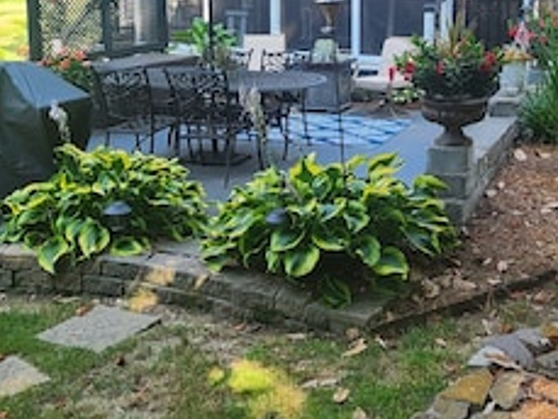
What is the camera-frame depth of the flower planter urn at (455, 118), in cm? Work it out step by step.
Opposite edges: (421, 113), (486, 113)
Actual size parallel to the image plane ≈ 33.8 cm
Size in pixels = 486 - 421 = 65 px
Focal length ≈ 820 px
Depth = focal length * actual size / size in pixels = 820 * 33.8 / 65 = 426.4 cm
